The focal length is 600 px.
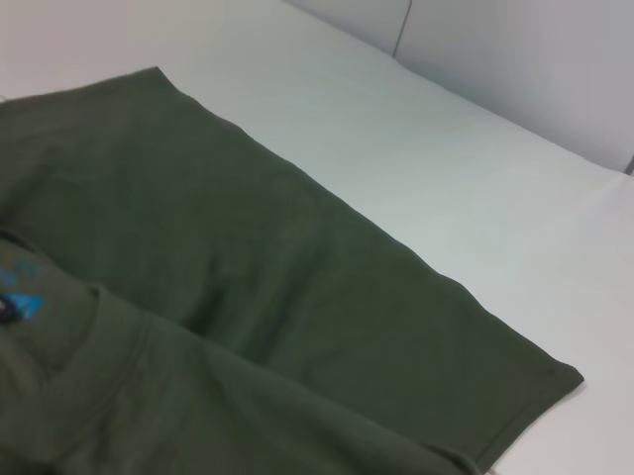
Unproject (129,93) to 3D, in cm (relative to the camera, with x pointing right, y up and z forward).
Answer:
(-19.6, 15.0, 61.4)

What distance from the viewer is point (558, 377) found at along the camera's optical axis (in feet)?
1.38

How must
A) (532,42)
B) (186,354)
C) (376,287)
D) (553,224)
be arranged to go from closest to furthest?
(186,354) → (376,287) → (553,224) → (532,42)

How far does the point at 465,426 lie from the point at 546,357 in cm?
10.4

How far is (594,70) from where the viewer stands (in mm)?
696

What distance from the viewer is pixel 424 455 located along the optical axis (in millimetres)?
330

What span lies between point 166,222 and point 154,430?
0.19 metres

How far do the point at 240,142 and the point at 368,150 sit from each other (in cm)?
13.3

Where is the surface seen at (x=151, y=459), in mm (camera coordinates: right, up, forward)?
(-85, -109, 300)

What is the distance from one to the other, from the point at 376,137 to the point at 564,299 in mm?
263

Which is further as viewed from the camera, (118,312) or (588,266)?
(588,266)

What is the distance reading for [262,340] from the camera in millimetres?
383

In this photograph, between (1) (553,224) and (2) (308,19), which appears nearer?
(1) (553,224)

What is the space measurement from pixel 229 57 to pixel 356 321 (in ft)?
1.44

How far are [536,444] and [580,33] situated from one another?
0.51 metres

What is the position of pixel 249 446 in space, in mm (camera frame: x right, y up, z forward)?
(-39, -110, 321)

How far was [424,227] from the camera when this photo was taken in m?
0.53

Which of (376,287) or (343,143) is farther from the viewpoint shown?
(343,143)

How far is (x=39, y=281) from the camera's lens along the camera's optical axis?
14.67 inches

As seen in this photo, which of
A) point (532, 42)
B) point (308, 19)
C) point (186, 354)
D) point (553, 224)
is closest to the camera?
point (186, 354)

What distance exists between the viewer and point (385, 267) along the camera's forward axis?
475 millimetres

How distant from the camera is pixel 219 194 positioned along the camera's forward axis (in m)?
0.50

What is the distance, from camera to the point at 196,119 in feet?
1.97
